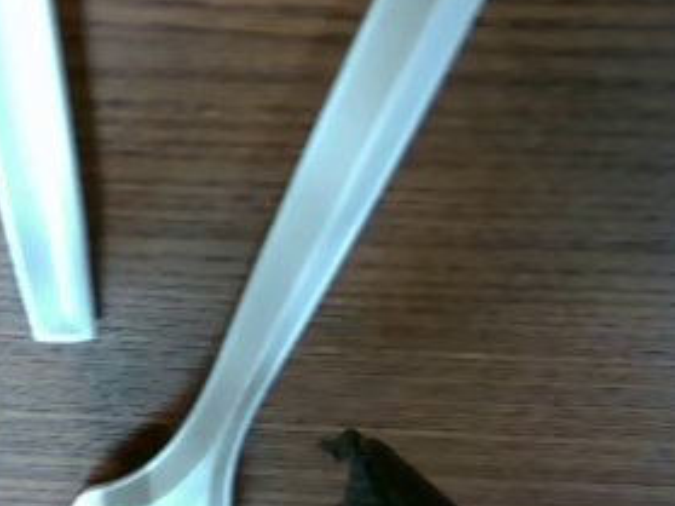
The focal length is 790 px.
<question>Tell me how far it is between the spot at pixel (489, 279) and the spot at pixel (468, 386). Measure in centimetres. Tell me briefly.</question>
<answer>My estimate is 1.8 centimetres.</answer>
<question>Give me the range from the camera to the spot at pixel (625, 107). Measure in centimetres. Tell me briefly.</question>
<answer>The depth is 10.2 centimetres.</answer>
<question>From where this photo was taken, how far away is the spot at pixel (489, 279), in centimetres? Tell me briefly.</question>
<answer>Roughly 11.2 centimetres.</answer>
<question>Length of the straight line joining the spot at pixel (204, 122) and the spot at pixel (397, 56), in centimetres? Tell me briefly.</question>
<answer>Approximately 2.5 centimetres.</answer>
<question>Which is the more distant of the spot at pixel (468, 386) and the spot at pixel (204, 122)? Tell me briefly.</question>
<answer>The spot at pixel (468, 386) is further away.</answer>
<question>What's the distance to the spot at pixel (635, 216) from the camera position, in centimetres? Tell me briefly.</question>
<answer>10.9 centimetres from the camera.</answer>
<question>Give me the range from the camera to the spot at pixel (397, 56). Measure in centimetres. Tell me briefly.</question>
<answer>That's 9.5 centimetres.</answer>
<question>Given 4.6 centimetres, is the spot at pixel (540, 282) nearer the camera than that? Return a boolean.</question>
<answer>false</answer>
